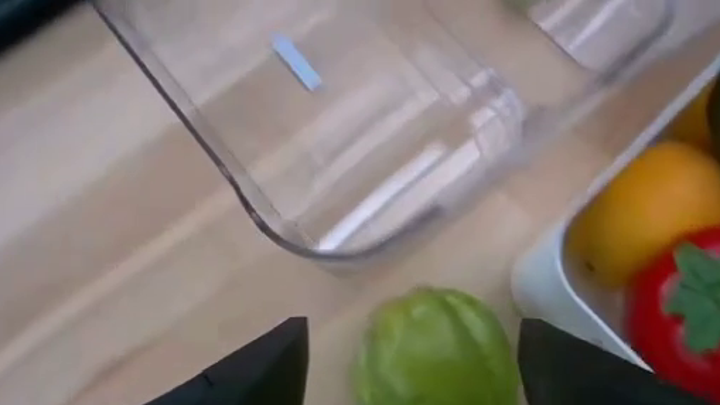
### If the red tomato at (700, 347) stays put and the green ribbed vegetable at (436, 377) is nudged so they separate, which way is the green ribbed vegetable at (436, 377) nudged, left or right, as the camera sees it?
left

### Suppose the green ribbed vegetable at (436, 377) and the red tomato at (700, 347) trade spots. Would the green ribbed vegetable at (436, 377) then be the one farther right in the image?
yes

